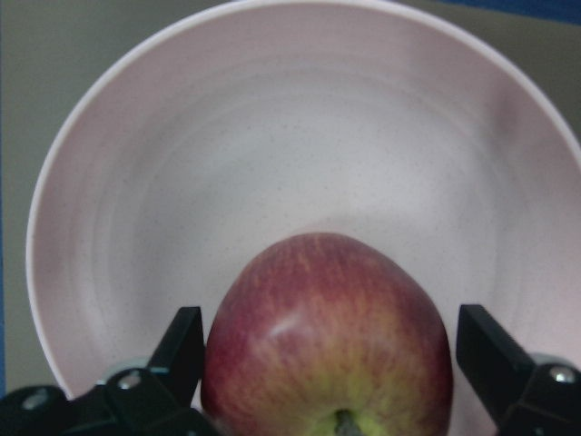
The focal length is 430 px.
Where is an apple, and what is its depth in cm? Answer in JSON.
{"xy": [328, 344], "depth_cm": 10.3}
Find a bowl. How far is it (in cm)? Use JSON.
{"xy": [260, 123], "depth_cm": 15.1}
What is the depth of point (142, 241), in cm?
16.5
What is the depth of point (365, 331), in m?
0.105
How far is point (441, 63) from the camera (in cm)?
12.8
